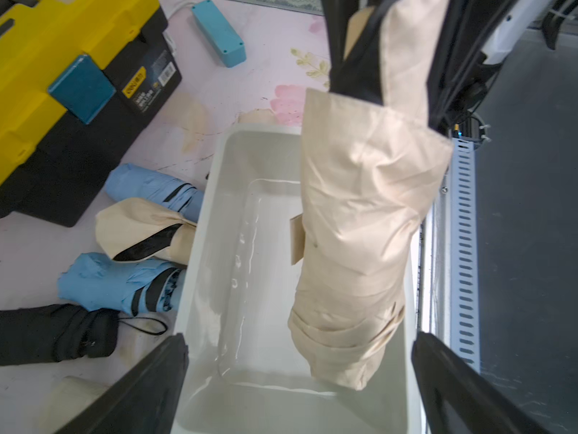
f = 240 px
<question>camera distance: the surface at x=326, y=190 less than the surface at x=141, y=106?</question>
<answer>Yes</answer>
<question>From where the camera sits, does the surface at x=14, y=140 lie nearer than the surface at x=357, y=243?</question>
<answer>No</answer>
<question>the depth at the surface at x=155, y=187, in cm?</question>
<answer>38.9 centimeters</answer>
